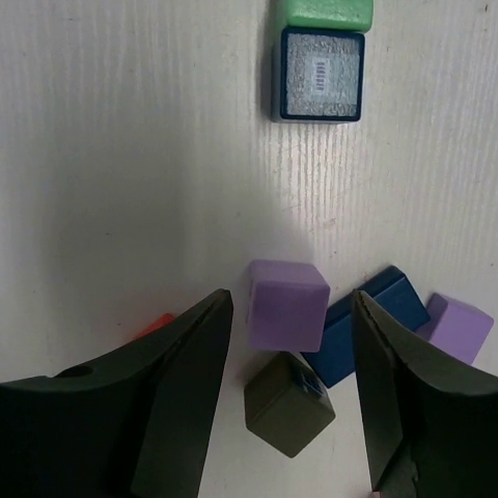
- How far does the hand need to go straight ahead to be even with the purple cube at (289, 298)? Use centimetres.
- 0.6 cm.
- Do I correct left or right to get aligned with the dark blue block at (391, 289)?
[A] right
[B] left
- [A] right
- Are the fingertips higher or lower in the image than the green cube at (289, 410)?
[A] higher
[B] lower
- [A] higher
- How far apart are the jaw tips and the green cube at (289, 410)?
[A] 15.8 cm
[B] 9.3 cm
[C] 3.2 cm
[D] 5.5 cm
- [D] 5.5 cm
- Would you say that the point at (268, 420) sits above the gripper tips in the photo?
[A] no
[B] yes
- [A] no
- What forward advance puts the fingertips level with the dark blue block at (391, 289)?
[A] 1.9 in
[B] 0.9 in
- [B] 0.9 in
